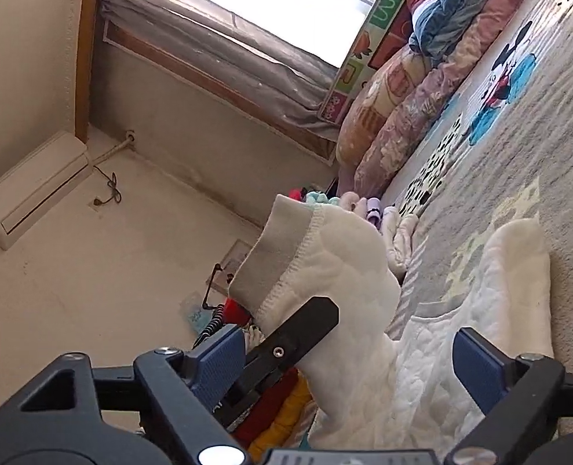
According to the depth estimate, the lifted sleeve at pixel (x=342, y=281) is 0.22 m from the camera.
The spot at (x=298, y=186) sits 2.37 m from the camera.
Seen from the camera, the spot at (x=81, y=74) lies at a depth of 2.37 m.
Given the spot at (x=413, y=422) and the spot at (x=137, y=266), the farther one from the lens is the spot at (x=137, y=266).
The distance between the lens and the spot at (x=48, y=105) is 2.34 m.
